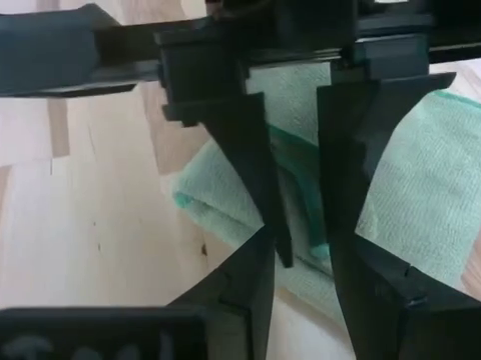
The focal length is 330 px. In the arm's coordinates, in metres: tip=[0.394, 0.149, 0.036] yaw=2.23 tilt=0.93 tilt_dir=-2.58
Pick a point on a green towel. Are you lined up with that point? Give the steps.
Green towel: at (441, 163)
Where the gripper would land, going straight down: (276, 282)
Error right in the image ≈ 0.105 m
Error up in the image ≈ 0.078 m
Image right, in the arm's axes = (cos(yaw), sin(yaw)) = (cos(2.23), sin(2.23)) = (-0.612, 0.790)
Image up, in the arm's axes = (-sin(yaw), cos(yaw)) = (-0.790, -0.612)
Move = error right * image right + error up * image up = 0.105 * (-0.612, 0.790) + 0.078 * (-0.790, -0.612) = (-0.126, 0.035) m
Target = tip + move = (0.394, 0.149) + (-0.126, 0.035) = (0.268, 0.184) m
Distance to move = sqrt((-0.126)^2 + 0.035^2) = 0.131 m
Lined up (within 0.02 m)? 0.131 >= 0.02, so no
